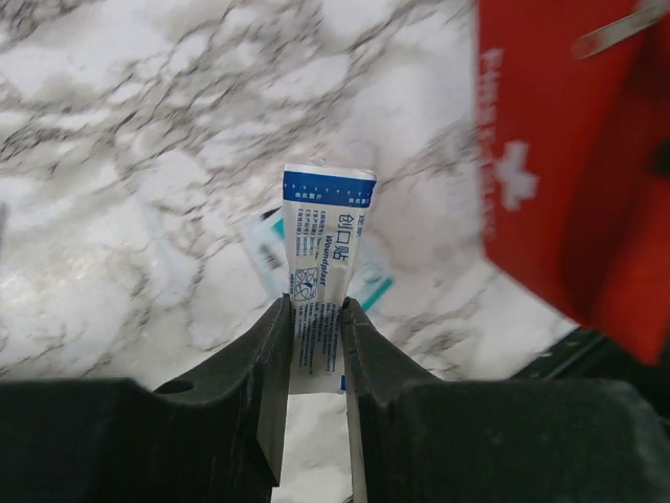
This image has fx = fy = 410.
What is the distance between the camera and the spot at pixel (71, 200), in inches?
I'd say 9.5 inches.
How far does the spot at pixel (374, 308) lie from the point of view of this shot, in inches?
Its depth is about 12.3 inches.
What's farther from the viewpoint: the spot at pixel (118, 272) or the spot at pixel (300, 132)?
the spot at pixel (300, 132)
